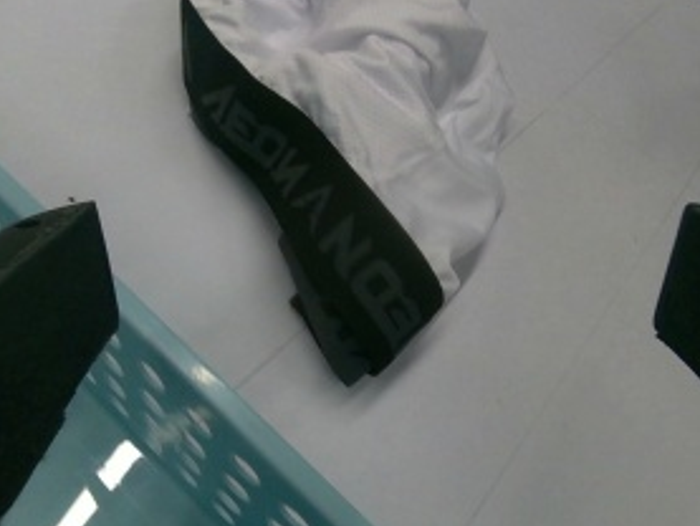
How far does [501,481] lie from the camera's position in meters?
0.203

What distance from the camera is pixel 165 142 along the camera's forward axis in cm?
25.1

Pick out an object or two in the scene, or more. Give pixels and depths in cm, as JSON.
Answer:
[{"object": "garment", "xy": [372, 84], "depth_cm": 22.2}]

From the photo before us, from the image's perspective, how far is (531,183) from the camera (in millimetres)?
295

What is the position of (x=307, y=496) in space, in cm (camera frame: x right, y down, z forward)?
(-0.8, 4.6, 10.7)

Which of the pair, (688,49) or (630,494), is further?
(688,49)

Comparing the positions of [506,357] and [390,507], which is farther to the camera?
[506,357]

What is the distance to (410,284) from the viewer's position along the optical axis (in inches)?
7.52

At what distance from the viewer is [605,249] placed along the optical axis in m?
0.282

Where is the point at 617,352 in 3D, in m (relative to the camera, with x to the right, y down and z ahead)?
(0.122, 0.041, 0.249)

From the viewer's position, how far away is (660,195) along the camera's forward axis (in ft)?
1.041

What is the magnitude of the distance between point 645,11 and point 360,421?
41.5cm

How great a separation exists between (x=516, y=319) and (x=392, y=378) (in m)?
0.067

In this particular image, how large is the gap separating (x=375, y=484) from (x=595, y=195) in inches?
8.03

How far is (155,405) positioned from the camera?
138 mm

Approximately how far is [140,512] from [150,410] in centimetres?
4.7

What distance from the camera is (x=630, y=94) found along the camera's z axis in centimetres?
36.6

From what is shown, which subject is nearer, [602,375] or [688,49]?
[602,375]
